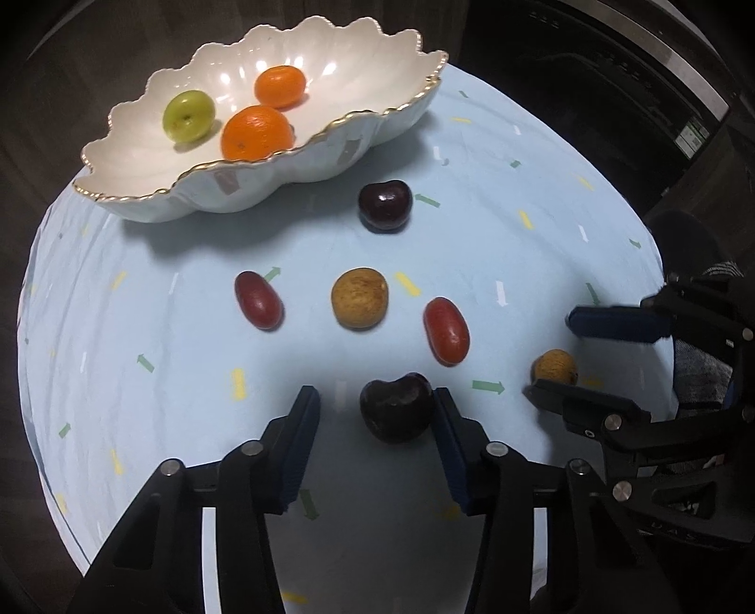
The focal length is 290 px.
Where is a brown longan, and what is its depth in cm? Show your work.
Position in the image: (360, 298)
Edges: (359, 268), (359, 330)
Size in pixels = 330 - 268 = 62 px
Real size ~ 2.7 cm
Depth = focal length * real size / size in pixels = 290 * 2.7 / 62 = 12.6 cm
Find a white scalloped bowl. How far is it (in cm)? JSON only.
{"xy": [331, 156], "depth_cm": 11.7}
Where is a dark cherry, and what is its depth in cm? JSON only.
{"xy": [385, 206], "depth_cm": 14.2}
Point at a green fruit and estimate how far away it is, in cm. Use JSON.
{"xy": [188, 116], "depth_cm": 15.0}
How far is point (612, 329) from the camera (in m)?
0.112
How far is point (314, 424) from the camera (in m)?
0.112
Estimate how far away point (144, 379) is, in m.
0.122
